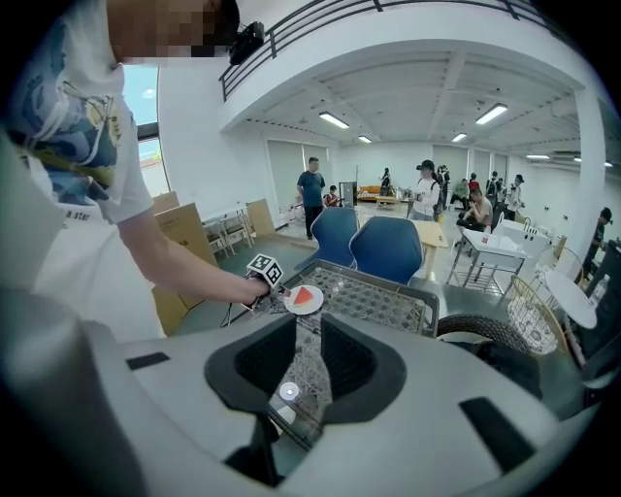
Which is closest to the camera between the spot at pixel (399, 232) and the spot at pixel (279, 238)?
The closer one is the spot at pixel (399, 232).
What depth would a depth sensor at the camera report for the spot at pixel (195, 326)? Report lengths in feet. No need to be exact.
4 ft, roughly.
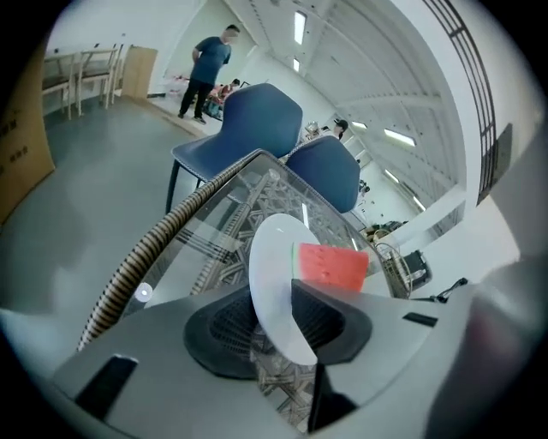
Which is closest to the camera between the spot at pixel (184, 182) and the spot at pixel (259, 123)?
The closer one is the spot at pixel (259, 123).
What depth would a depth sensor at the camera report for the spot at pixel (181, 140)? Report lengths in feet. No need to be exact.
4 ft, roughly.
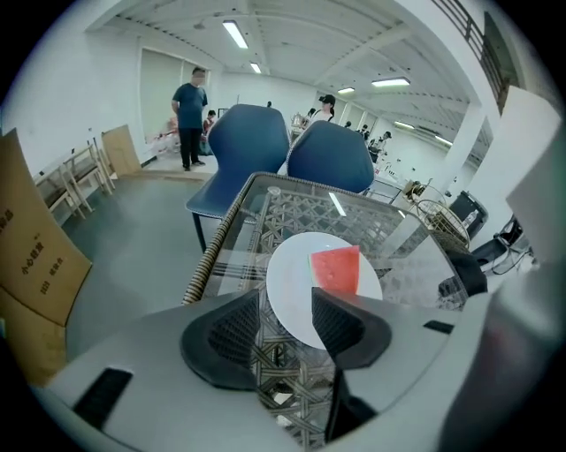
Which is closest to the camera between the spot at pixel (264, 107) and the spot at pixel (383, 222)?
The closer one is the spot at pixel (383, 222).
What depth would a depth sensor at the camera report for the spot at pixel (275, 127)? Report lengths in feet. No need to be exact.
2 ft, roughly.
